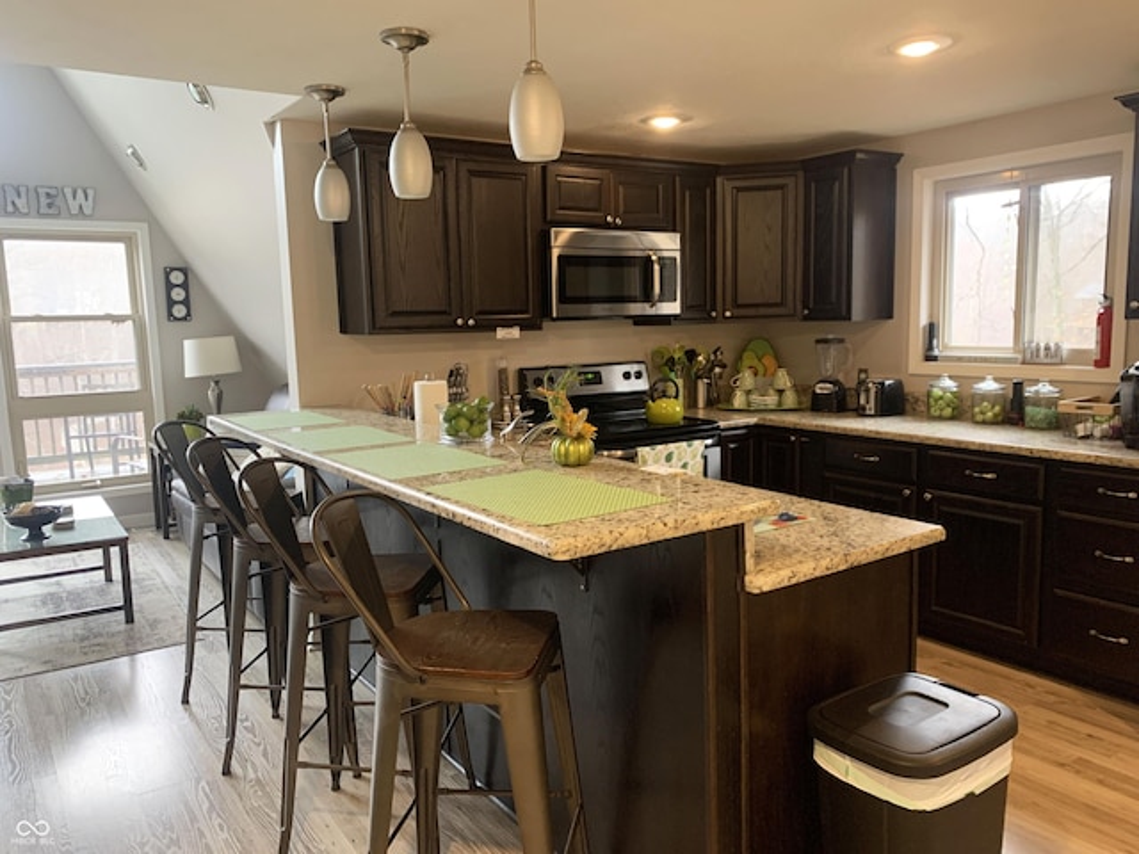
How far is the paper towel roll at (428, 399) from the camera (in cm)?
317.2
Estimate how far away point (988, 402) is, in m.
3.939
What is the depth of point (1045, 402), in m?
3.707
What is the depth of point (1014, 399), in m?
3.832
